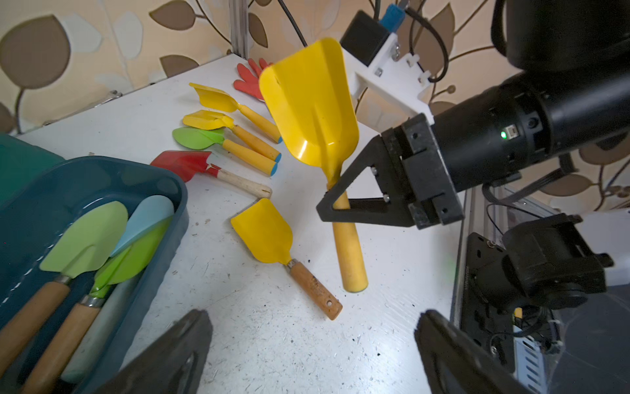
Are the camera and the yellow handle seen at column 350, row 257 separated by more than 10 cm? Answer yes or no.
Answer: yes
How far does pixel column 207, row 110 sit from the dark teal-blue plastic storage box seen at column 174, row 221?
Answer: about 28.3 cm
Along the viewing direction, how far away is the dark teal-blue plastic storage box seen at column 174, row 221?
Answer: about 25.5 cm
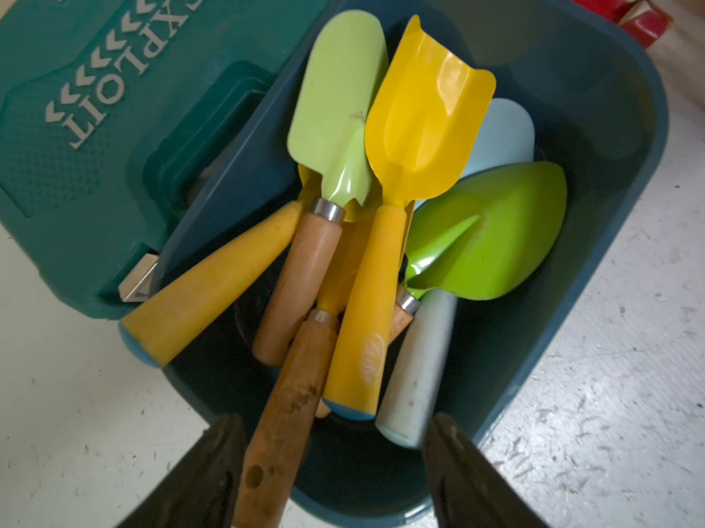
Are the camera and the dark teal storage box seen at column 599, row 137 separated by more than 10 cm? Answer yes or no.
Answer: yes
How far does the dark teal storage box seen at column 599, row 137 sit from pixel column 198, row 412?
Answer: about 23.6 cm
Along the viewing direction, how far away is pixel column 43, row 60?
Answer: about 16.7 cm
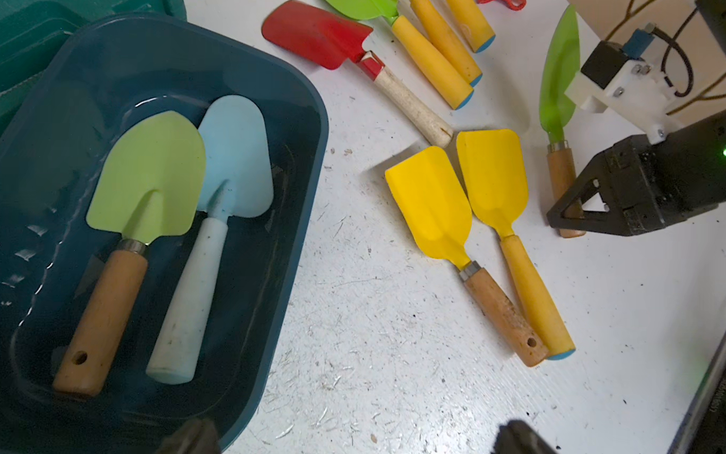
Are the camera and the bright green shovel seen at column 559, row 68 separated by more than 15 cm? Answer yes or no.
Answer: yes
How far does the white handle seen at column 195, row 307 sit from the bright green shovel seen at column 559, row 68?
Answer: about 35.9 cm
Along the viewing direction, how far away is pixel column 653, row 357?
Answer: about 34.9 cm
